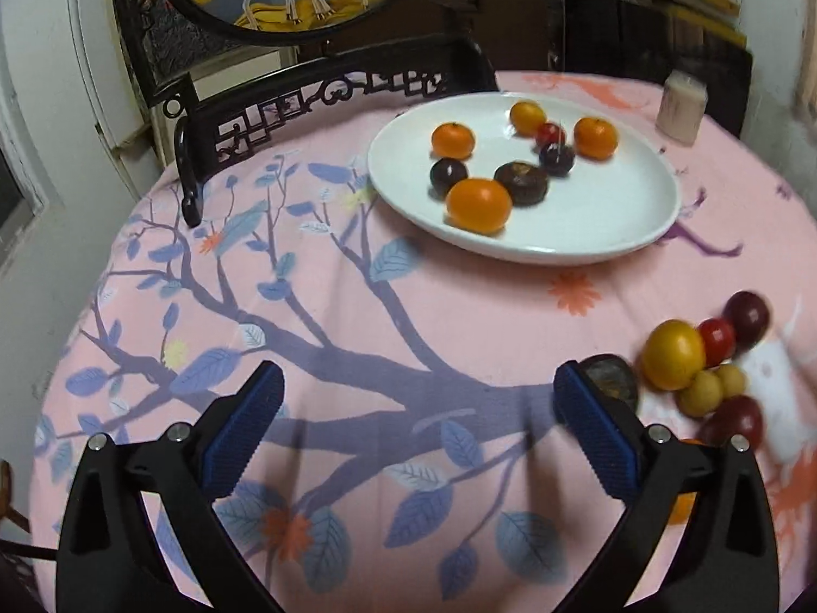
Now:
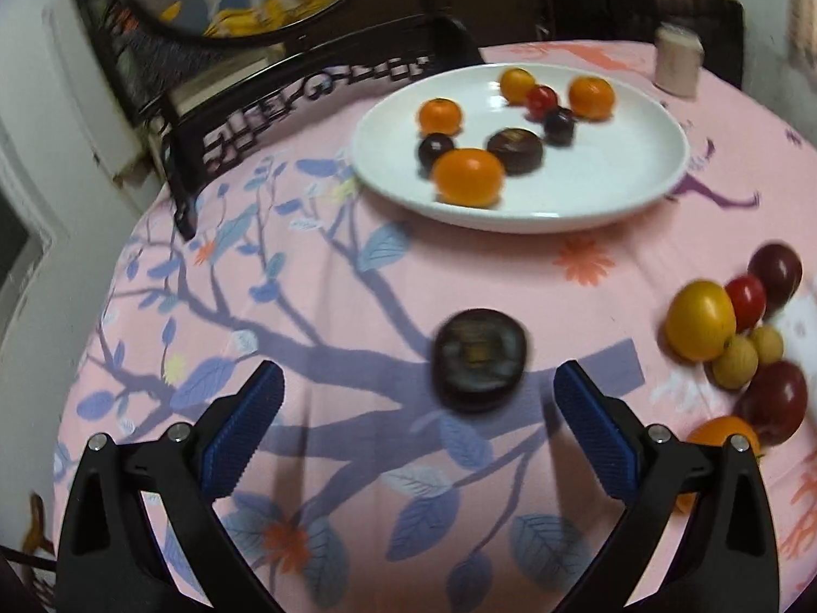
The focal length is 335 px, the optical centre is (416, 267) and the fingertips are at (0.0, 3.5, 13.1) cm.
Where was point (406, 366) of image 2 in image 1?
[411, 373]
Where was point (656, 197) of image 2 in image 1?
[646, 242]
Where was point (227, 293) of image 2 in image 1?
[234, 286]
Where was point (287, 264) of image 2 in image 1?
[298, 265]
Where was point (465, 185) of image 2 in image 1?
[476, 213]
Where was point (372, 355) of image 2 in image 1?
[380, 361]
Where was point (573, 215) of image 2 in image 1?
[570, 252]
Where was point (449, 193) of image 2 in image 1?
[459, 218]
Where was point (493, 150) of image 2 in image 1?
[503, 181]
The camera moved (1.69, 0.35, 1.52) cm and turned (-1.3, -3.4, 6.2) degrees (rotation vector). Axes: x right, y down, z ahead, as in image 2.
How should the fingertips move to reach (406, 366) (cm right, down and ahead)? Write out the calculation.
In image 1: (411, 373)
Lens distortion: small
With the camera's turn undone = (411, 373) rotated by (1.3, 3.4, -6.2) degrees = (442, 364)
Parallax in x = 442 - 406 = 36 px
Pixels from centre = 442 - 416 = 26 px
Depth = (focal length * move right - pixels from centre * move ahead) / parallax = (335 * 1.69 - 26 * 1.52) / 36 = (566.15 - 39.52) / 36 = 526.63 / 36 = 14.6 cm
Right of the camera: about -0.5 cm
Down from the camera: about 4.5 cm
Offset = (right, down, depth) - fingertips = (-0.5, 4.5, 14.6) - (0.0, 3.5, 13.1) = (-0.5, 1.0, 1.5) cm
Between the fingers? maybe
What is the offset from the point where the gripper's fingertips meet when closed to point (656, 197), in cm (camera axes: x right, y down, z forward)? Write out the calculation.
In image 1: (646, 242)
Lens distortion: too large to triangulate
Estimated depth: about 13.6 cm
Right of the camera: about 12.3 cm
Down from the camera: about -3.5 cm
Offset = (right, down, depth) - fingertips = (12.3, -3.5, 13.6) - (0.0, 3.5, 13.1) = (12.3, -7.0, 0.5) cm
Between the fingers? no
